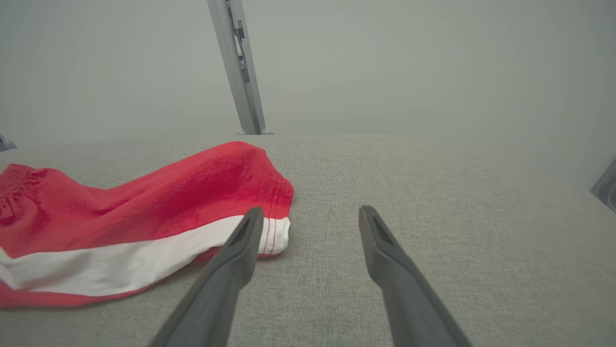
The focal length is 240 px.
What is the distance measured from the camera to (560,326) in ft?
0.464

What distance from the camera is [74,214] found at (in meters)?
0.191

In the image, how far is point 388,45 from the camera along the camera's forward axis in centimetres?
51.2

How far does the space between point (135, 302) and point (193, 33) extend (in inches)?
23.74

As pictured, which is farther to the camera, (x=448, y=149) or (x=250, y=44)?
(x=250, y=44)

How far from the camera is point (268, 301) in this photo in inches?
6.47

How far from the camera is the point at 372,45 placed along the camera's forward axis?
517 mm

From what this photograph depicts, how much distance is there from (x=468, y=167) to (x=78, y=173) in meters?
0.512

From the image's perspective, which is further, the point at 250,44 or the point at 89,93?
the point at 89,93

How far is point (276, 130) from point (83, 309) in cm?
59.3

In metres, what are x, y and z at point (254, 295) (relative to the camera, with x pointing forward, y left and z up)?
(0.168, 0.038, -0.073)

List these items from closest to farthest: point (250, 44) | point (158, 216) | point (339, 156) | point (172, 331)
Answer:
point (172, 331)
point (158, 216)
point (339, 156)
point (250, 44)

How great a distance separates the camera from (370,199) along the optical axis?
0.787 feet

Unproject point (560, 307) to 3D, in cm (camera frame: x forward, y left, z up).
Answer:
(15.0, -17.0, -7.8)

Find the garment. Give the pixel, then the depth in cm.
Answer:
(144, 206), 17.8 cm

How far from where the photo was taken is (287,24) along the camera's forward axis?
0.516 metres

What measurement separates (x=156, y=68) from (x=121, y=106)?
185mm

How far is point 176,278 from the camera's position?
179 mm
